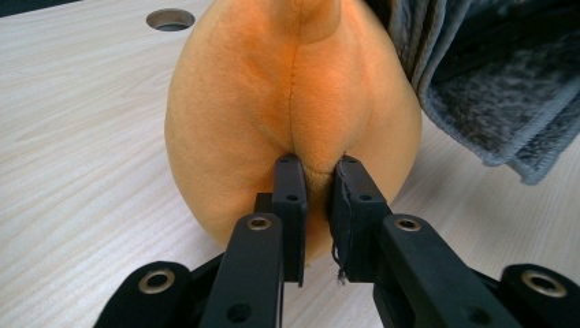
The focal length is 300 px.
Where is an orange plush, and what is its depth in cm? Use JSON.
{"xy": [290, 85], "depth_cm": 8.8}
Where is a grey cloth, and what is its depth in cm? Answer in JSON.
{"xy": [504, 107], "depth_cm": 12.8}
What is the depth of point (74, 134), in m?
0.21
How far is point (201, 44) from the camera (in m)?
0.09
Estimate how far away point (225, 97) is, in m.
0.09
